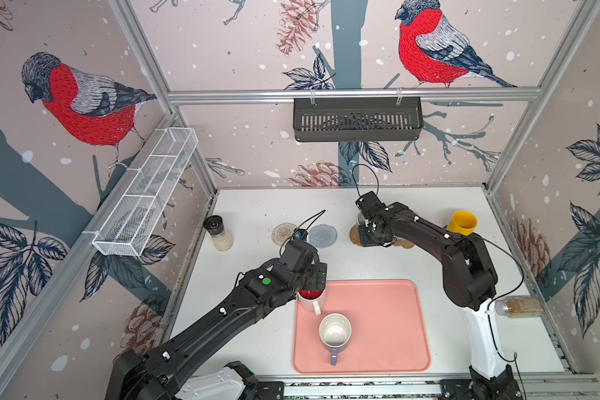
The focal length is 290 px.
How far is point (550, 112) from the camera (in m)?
0.960
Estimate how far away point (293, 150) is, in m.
1.146
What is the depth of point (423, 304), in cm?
90.7
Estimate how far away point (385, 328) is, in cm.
85.7
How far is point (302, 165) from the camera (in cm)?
119.9
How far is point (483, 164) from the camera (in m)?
1.196
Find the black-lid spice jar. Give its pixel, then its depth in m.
(213, 225), 0.974 m
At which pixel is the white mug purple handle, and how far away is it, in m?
(335, 330), 0.846 m
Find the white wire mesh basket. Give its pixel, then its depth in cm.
(176, 145), 93.8 cm
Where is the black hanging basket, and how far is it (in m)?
(355, 120), 1.073 m
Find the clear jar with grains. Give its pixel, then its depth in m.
(523, 306), 0.850 m
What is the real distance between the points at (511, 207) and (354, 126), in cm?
67.8
